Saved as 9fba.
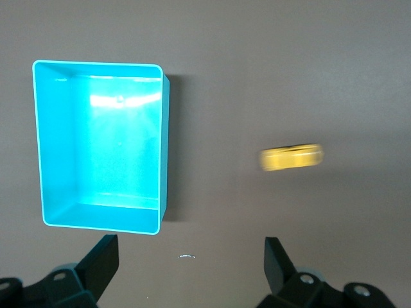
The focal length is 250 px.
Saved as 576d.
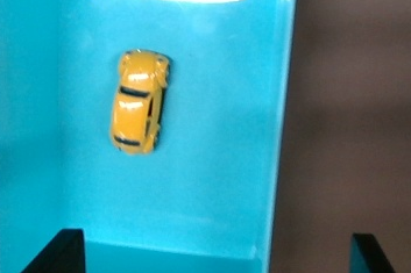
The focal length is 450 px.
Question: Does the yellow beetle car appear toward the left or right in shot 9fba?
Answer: right

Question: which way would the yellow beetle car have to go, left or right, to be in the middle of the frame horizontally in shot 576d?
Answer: right

